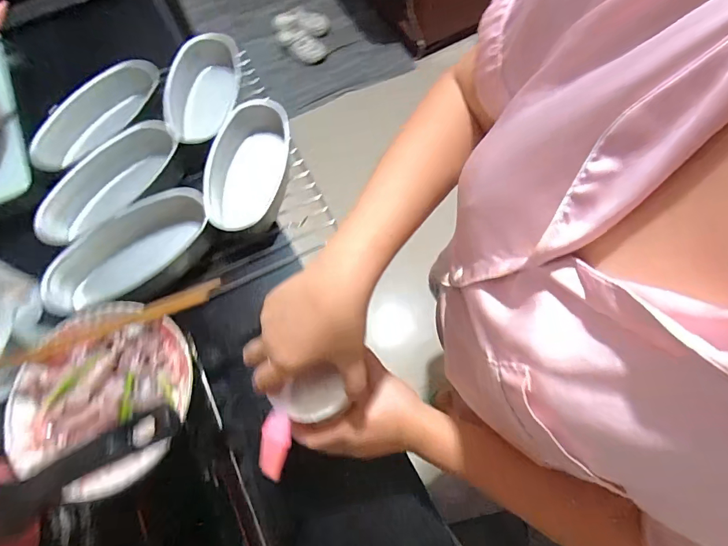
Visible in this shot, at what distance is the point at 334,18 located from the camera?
1942mm

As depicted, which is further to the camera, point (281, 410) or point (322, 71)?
point (322, 71)

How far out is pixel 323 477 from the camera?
0.502 m

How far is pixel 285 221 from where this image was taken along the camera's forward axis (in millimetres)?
638

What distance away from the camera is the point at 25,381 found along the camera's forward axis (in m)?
0.446

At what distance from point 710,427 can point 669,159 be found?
0.114 meters

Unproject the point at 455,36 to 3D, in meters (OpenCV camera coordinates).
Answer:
(0.392, -1.017, 1.735)

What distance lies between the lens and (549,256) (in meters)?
0.229

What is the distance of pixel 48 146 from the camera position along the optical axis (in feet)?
2.081

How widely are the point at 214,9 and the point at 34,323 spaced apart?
2.016 m

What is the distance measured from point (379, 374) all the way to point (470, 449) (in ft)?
0.370

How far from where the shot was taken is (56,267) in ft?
1.834

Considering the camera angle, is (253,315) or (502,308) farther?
(253,315)

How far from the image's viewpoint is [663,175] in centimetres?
18.2

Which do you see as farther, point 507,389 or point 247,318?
point 247,318

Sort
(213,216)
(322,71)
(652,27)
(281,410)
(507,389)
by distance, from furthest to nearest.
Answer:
(322,71)
(213,216)
(281,410)
(507,389)
(652,27)

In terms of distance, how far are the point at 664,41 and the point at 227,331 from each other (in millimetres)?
554

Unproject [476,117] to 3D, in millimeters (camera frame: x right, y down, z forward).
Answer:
(100, -137, 357)

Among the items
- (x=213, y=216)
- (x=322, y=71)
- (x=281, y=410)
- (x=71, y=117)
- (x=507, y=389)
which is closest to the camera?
(x=507, y=389)

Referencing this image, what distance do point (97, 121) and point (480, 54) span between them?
2.082 ft

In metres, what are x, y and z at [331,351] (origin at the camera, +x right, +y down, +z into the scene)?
(-0.025, 0.062, 0.338)

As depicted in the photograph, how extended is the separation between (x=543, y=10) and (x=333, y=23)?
1.970m

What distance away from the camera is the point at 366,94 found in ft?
5.630
